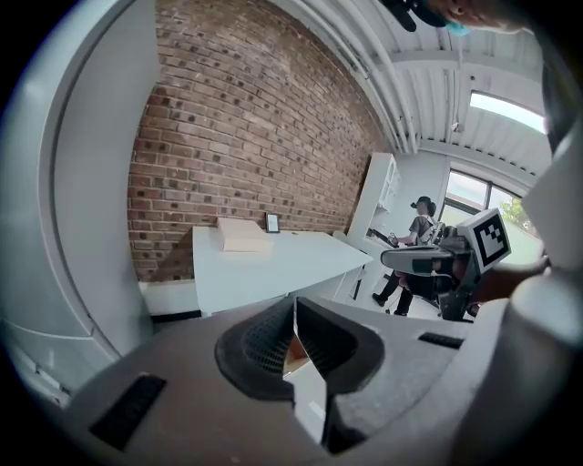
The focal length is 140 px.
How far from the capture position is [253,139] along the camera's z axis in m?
0.721

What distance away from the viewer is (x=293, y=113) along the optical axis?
0.788 m

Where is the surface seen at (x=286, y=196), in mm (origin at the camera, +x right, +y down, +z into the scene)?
(-60, -271, 1038)

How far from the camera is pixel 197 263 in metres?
0.425

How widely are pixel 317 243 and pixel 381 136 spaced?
204.6 cm

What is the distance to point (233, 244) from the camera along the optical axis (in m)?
0.569

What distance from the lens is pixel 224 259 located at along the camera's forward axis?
50.5cm

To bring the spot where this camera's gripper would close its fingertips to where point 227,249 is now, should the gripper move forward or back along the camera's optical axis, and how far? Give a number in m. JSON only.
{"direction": "forward", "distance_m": 0.450}

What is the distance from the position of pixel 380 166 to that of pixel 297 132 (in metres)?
1.230

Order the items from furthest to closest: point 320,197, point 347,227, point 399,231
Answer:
point 399,231 → point 347,227 → point 320,197

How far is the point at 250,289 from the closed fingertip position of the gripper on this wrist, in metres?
0.351

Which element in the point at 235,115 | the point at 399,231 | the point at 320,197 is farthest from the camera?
the point at 399,231

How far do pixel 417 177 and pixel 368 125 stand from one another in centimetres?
160.7

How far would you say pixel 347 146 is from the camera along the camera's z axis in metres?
1.263

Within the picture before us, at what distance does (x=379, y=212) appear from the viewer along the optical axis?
2.111 metres

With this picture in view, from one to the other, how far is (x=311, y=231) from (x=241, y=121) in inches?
43.01

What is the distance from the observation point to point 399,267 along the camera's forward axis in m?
0.172

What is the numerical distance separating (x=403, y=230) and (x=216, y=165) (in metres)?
2.993

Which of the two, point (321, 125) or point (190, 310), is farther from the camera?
point (321, 125)

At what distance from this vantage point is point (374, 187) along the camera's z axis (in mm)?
1549

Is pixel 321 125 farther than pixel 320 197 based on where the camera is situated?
No

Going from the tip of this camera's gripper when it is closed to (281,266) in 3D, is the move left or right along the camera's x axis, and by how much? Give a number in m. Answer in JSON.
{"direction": "left", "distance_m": 0.062}

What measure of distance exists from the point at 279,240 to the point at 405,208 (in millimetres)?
2642

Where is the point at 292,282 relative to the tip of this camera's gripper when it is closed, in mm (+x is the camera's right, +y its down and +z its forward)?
(-13, 142, 392)

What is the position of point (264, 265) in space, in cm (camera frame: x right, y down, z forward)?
(-12.4, 14.2, 55.7)

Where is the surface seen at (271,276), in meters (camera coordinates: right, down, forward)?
(-0.085, 0.171, 0.504)

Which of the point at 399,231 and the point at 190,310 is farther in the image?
the point at 399,231
